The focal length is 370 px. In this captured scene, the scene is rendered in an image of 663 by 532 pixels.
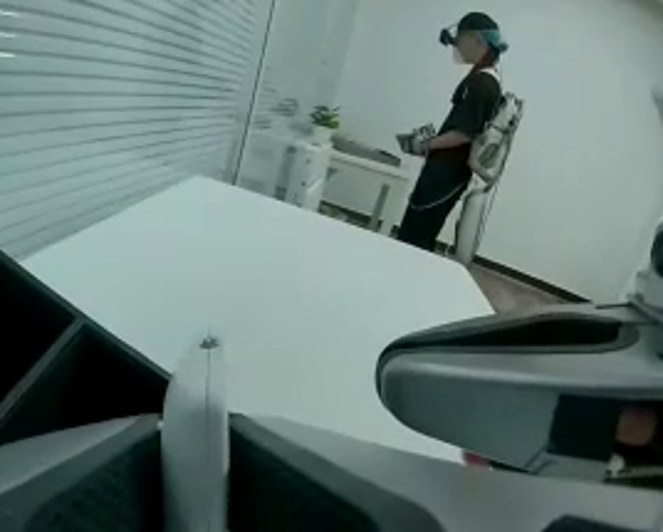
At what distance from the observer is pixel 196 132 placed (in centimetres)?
70.1

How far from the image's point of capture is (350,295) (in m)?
0.553

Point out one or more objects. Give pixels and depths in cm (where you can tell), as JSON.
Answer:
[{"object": "person", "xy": [468, 124], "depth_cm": 171.9}, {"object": "remote control", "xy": [196, 520]}]

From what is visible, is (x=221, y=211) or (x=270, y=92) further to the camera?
(x=270, y=92)

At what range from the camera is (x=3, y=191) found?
11.05 inches

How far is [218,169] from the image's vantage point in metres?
0.911

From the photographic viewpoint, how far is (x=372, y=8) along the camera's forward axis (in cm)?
268.1

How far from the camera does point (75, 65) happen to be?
0.316 m

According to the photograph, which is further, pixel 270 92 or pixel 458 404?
pixel 270 92

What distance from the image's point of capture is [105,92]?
38.6 centimetres

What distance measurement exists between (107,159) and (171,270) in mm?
196

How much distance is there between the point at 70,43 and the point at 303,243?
47.1 cm

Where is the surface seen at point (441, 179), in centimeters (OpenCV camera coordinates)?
(53.8, -40.3, 185.5)

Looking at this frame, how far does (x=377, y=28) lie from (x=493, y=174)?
5.642 feet

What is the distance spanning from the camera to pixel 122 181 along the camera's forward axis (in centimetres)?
50.5

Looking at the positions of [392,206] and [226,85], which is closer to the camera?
[226,85]

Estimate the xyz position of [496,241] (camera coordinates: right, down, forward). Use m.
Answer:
(1.468, -0.199, 3.466)

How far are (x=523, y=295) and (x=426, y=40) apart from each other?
2278 mm
